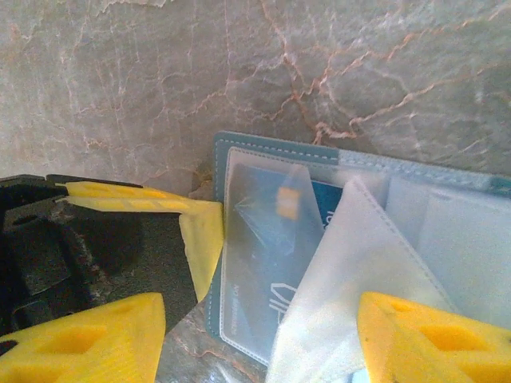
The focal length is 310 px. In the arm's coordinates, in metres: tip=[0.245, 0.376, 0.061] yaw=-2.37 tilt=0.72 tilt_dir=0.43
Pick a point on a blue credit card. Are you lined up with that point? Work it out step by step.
Blue credit card: pixel (270, 247)
Where the gripper would land if it went straight down: (307, 271)
Gap right in the picture ≈ -0.023 m
Gap up in the picture ≈ 0.001 m
Picture right, in the arm's axes = (cos(yaw), sin(yaw)) = (cos(-2.37), sin(-2.37)) = (-0.717, -0.697)
Picture up, in the arm's axes = (-sin(yaw), cos(yaw)) = (0.697, -0.717)
Move = gap right × picture right + gap up × picture up = -0.023 × (-0.717, -0.697) + 0.001 × (0.697, -0.717) = (0.017, 0.015) m
Goal = tip + move = (0.245, 0.376) + (0.017, 0.015) = (0.262, 0.391) m
Distance to move = √(0.017² + 0.015²) = 0.023 m
Lined up (within 0.02 m)? 0.023 ≥ 0.02, so no
